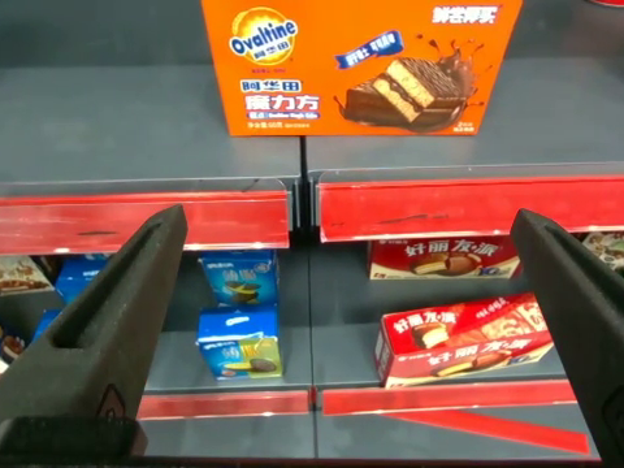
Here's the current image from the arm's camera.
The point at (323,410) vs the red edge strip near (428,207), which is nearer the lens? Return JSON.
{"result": "red edge strip near (428,207)"}
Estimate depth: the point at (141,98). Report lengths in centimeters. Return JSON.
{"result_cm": 32.9}
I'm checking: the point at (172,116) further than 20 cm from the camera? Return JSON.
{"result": true}
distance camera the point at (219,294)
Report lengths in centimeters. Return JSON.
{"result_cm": 61.4}
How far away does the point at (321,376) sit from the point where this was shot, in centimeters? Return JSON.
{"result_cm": 60.7}
